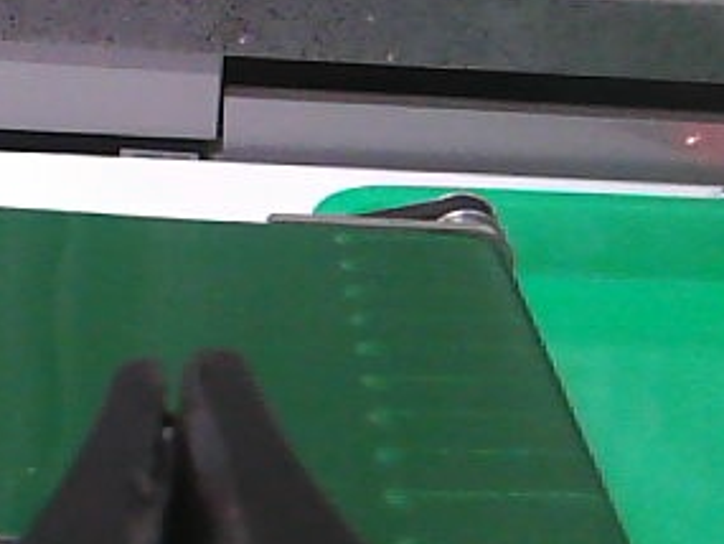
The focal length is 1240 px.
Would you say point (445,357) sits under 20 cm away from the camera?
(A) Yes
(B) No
(B) No
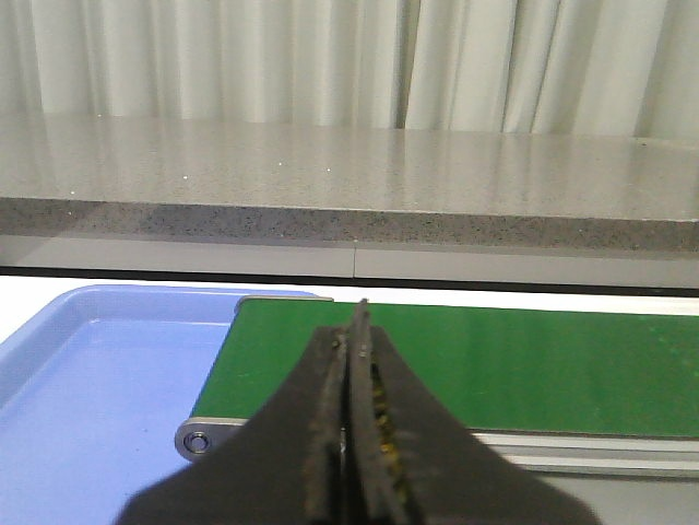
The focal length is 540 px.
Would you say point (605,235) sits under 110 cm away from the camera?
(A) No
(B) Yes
(B) Yes
